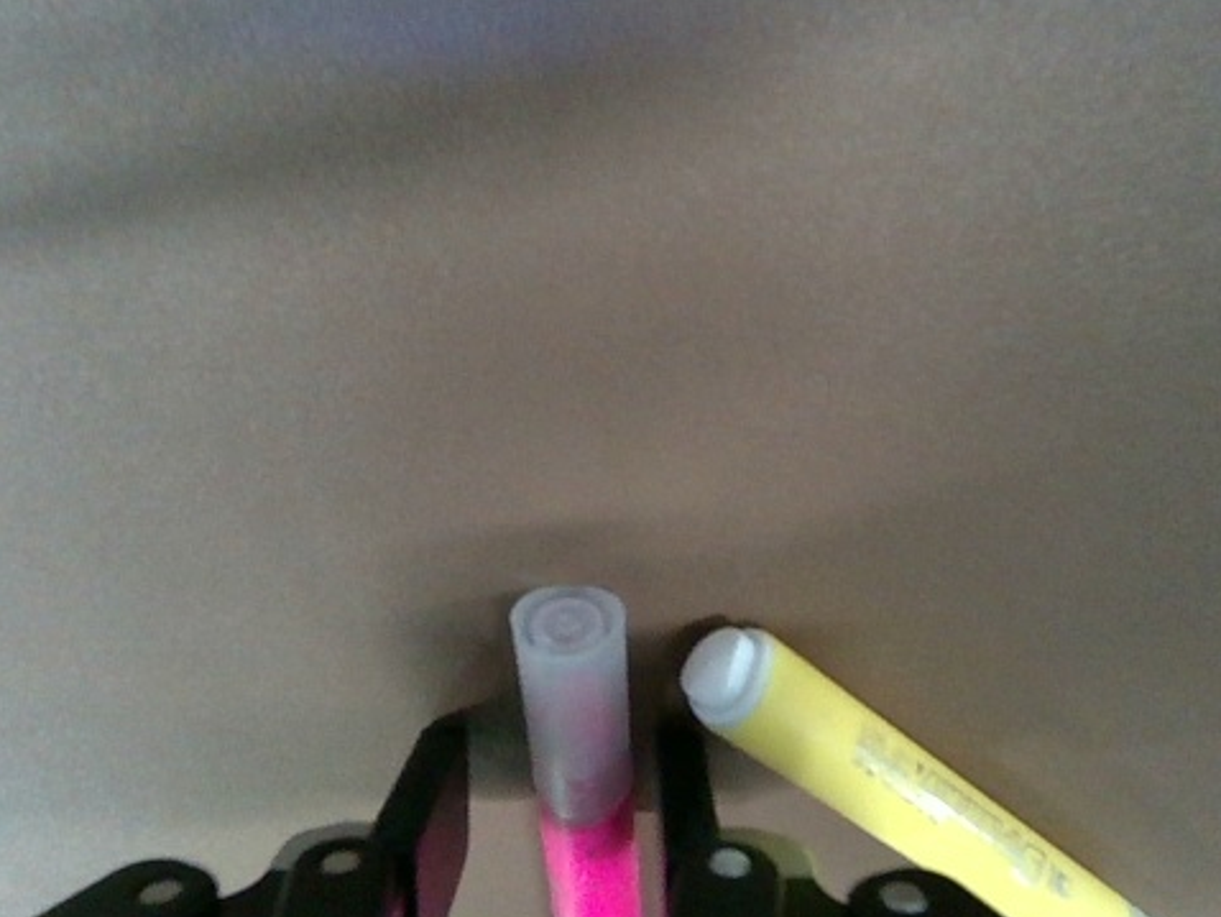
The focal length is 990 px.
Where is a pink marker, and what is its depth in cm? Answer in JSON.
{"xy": [568, 627], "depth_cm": 13.6}
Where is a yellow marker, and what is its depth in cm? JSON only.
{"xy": [749, 685], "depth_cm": 13.7}
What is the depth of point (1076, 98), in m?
0.10
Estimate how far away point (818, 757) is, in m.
0.14
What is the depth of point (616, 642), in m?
0.14
